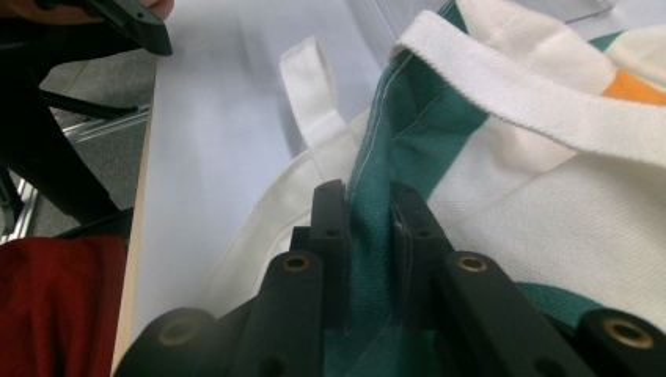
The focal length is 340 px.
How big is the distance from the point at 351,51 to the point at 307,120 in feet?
0.36

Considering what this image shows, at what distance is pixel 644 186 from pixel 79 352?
1.083 feet

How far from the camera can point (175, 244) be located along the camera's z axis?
7.84 inches

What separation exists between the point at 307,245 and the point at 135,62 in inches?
69.64

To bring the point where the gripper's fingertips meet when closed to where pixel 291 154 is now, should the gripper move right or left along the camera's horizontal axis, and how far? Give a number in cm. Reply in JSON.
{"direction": "left", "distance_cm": 3.5}

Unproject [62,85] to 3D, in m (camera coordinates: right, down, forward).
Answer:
(-1.217, -0.462, 1.524)

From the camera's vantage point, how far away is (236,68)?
0.28m

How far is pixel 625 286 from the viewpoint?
117 mm

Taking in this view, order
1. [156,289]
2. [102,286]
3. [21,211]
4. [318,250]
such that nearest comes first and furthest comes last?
[318,250]
[156,289]
[102,286]
[21,211]

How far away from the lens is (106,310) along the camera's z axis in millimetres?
264

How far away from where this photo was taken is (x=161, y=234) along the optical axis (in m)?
0.20

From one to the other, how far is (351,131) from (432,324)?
0.12 meters

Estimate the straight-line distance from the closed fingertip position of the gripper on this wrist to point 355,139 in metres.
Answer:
0.07

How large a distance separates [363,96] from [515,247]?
14.3 centimetres

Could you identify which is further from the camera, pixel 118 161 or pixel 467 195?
pixel 118 161

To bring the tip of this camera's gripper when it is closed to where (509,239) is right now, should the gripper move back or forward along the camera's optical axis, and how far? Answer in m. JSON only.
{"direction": "forward", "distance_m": 0.029}

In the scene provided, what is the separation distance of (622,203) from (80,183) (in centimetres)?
52.8

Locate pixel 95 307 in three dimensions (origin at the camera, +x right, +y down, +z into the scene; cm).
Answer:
(-18.3, 9.2, 26.2)

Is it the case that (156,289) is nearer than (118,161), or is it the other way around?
(156,289)

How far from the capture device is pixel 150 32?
173 millimetres

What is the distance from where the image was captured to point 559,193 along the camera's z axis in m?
0.14

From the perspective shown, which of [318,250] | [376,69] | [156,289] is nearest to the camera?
[318,250]

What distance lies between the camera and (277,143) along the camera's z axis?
0.23m

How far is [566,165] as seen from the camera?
148 millimetres

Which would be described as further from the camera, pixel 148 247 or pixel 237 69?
pixel 237 69

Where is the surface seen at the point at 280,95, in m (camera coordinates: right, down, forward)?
(-0.038, -0.068, 0.251)

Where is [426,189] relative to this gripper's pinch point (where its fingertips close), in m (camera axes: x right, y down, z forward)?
(0.038, -0.006, 0.057)
